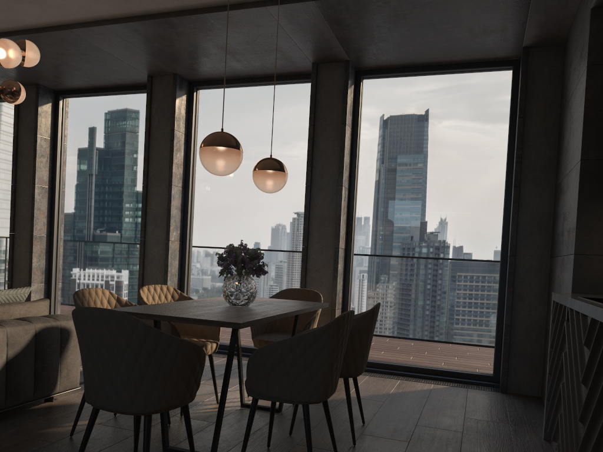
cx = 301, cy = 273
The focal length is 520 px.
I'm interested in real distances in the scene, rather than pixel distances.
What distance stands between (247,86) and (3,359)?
12.5 feet

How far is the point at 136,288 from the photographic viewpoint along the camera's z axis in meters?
6.16

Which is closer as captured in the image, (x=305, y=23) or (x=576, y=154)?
(x=576, y=154)

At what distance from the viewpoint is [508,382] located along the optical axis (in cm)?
457

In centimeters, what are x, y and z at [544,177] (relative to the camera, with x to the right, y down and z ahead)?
(209, -83, 446)

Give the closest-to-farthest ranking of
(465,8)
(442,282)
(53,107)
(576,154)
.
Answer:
(576,154) < (465,8) < (442,282) < (53,107)

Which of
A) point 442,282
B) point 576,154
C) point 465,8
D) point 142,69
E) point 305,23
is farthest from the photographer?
point 142,69

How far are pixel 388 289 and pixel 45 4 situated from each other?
12.8 feet

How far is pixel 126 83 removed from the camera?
6056mm

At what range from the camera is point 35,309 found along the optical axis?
11.9ft

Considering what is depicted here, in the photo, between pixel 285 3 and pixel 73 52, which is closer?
pixel 285 3

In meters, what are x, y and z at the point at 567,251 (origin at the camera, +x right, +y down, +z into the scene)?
(1.83, -0.16, 3.57)

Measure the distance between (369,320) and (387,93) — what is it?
9.79 ft

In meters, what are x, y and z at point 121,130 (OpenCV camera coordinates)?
(-2.15, -1.70, 6.21)

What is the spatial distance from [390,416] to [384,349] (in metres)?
1.57

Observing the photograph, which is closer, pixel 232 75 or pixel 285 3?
pixel 285 3

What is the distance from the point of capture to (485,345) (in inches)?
192

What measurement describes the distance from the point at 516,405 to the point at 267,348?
8.66 ft

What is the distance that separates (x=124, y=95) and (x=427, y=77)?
11.6 feet

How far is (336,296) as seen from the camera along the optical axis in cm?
505

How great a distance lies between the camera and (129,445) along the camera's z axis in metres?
2.88

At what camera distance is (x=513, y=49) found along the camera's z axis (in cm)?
455

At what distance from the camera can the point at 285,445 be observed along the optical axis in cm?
299
